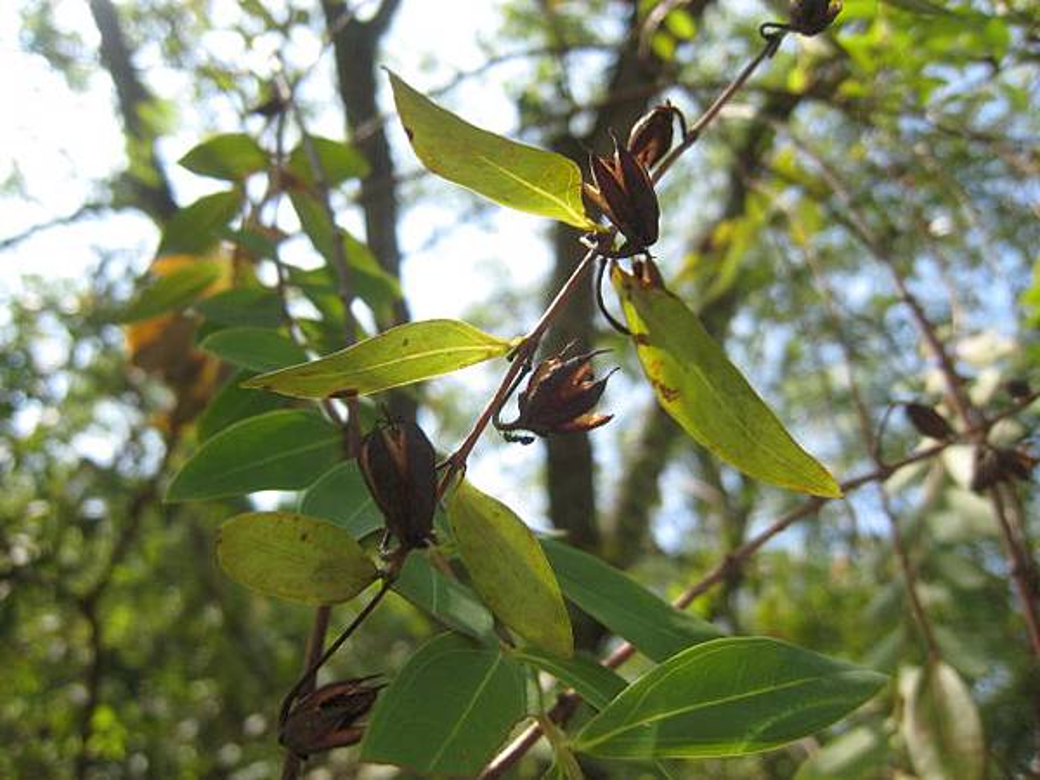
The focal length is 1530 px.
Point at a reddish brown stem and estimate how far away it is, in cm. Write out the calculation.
Location: (519, 364)
Edges: (441, 493), (598, 241)
Span in pixels = √((598 − 441)² + (493 − 241)²) = 297 px
Actual span ≈ 3.5 cm
Depth = focal length × actual span / span in pixels = 1530 × 3.5 / 297 = 18.0 cm
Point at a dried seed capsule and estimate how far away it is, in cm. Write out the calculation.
Location: (401, 479)
Edges: (387, 422), (418, 546)
Span in pixels = √((418 − 387)² + (546 − 422)²) = 128 px
Actual span ≈ 1.4 cm
Depth = focal length × actual span / span in pixels = 1530 × 1.4 / 128 = 16.7 cm
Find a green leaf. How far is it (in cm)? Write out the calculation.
Location: (727, 701)
Edges: (578, 735), (883, 676)
Span in pixels = √((883 − 578)² + (735 − 676)²) = 311 px
Actual span ≈ 3.8 cm
Depth = focal length × actual span / span in pixels = 1530 × 3.8 / 311 = 18.7 cm
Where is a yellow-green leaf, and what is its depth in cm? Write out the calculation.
Location: (389, 361)
Edges: (243, 385), (513, 344)
Span in pixels = √((513 − 243)² + (385 − 344)²) = 273 px
Actual span ≈ 3.3 cm
Depth = focal length × actual span / span in pixels = 1530 × 3.3 / 273 = 18.5 cm
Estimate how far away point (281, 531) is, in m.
0.18
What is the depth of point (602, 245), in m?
0.18
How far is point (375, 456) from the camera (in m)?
0.17
